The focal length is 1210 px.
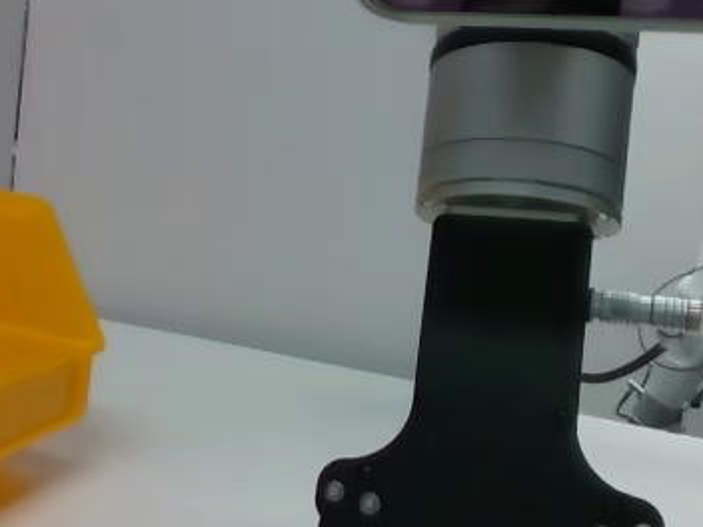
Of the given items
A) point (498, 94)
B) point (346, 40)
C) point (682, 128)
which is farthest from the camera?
point (682, 128)

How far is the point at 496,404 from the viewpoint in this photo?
0.282 metres

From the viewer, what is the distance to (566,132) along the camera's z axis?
0.262 m

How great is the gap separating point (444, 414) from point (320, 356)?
0.558 meters

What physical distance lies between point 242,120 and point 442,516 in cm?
58.2

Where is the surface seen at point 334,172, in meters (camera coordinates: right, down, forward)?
(-0.012, -0.062, 0.826)

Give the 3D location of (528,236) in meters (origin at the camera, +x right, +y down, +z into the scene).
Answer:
(0.040, -0.006, 0.280)

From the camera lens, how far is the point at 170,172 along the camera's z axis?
848mm

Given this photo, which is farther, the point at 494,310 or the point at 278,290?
the point at 278,290

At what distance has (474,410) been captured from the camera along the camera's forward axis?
28.2 centimetres

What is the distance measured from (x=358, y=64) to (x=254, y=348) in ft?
0.666

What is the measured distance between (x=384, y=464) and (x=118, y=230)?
0.605 m

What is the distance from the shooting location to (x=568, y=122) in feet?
0.859

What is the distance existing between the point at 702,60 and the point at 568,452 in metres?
2.163

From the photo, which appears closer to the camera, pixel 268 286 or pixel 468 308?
pixel 468 308

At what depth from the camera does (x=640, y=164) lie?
2353 mm

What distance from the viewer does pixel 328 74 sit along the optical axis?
819 mm

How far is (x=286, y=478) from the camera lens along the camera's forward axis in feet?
1.898

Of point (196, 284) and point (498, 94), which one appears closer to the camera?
point (498, 94)

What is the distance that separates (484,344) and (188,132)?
23.19 inches

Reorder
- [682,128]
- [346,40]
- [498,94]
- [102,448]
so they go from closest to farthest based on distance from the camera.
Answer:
1. [498,94]
2. [102,448]
3. [346,40]
4. [682,128]

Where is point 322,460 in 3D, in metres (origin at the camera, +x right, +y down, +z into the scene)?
(-0.015, 0.100, 0.613)

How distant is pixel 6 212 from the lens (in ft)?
1.746
